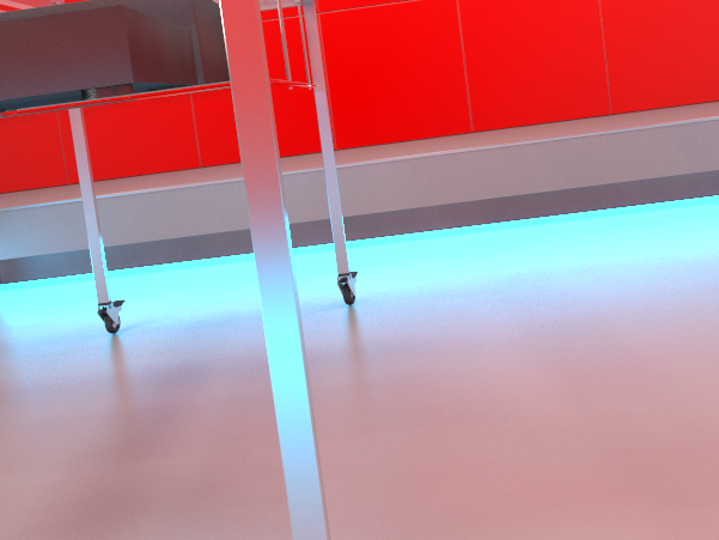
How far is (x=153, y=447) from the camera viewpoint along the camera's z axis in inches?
59.4

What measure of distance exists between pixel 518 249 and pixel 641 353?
1092mm

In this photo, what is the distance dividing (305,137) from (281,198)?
3.15 meters

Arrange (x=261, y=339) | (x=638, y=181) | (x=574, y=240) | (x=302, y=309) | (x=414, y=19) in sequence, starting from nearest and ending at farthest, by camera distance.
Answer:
(x=261, y=339) → (x=302, y=309) → (x=574, y=240) → (x=638, y=181) → (x=414, y=19)

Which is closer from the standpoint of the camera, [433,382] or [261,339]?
[433,382]

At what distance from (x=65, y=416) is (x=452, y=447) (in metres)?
0.69

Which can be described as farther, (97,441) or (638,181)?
(638,181)

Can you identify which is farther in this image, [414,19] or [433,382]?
[414,19]

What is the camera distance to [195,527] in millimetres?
1207

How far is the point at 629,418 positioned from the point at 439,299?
89 cm

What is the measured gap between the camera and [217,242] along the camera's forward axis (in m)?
3.30

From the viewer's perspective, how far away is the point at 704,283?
211 cm

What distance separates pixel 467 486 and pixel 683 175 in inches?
89.6

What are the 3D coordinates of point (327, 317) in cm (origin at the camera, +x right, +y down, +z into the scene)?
(-7, 10, 222)

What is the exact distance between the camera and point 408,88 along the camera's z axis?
3.81 metres

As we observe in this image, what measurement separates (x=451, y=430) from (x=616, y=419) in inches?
8.3

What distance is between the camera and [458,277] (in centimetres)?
249

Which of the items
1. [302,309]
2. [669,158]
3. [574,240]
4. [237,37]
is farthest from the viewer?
[669,158]

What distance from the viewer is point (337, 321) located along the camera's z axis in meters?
2.17

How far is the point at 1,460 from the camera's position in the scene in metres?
1.53

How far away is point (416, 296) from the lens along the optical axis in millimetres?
2326

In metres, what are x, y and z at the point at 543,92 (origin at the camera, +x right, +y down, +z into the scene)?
(0.66, -0.64, 3.82)

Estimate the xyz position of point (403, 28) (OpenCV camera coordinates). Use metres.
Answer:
(0.16, -0.87, 3.78)
